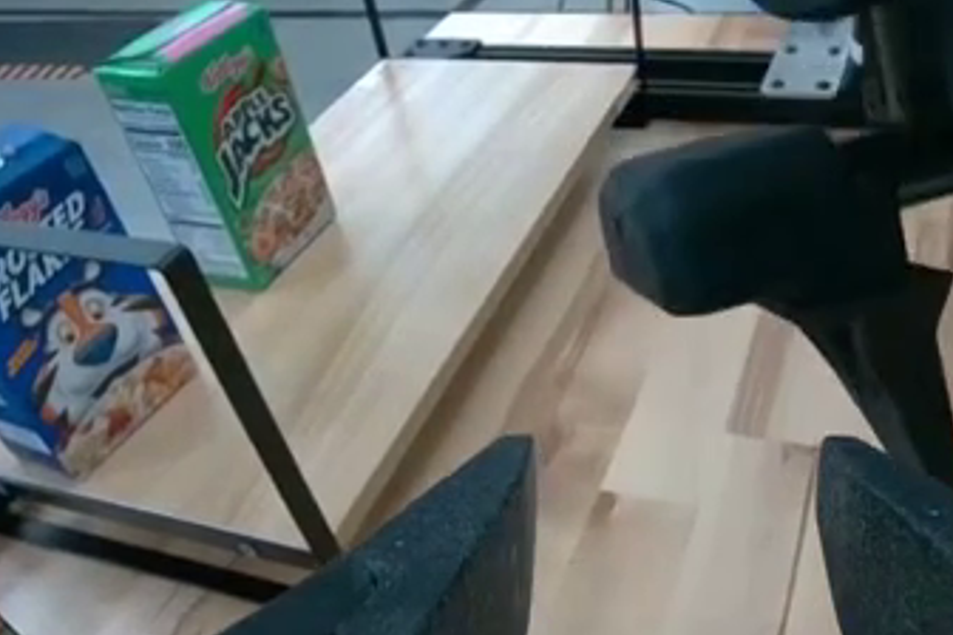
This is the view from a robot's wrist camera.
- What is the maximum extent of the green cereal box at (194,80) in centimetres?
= 12.5
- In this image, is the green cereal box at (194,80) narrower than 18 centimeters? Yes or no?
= Yes.
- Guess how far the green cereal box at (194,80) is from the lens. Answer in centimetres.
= 40.2
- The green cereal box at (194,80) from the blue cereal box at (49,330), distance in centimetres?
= 12.6
